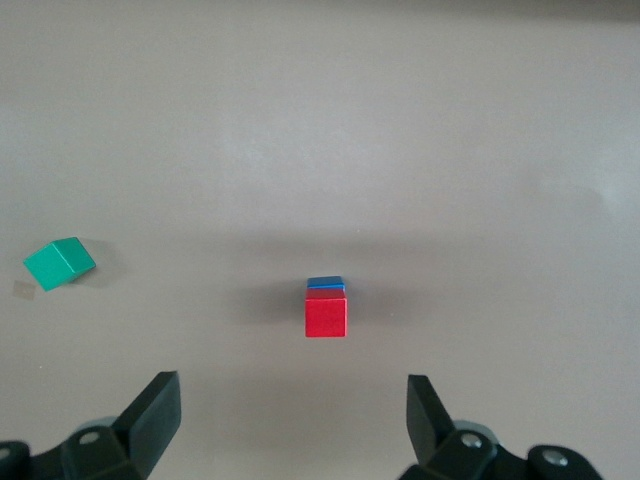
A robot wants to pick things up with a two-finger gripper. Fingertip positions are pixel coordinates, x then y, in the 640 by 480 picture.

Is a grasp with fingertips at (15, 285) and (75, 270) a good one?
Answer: No

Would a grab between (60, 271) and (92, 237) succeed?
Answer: No

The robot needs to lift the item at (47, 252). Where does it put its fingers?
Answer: [[50, 239], [77, 286]]

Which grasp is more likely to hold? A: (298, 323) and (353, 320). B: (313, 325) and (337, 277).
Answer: A

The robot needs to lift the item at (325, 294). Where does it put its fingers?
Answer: [[297, 308], [353, 308]]

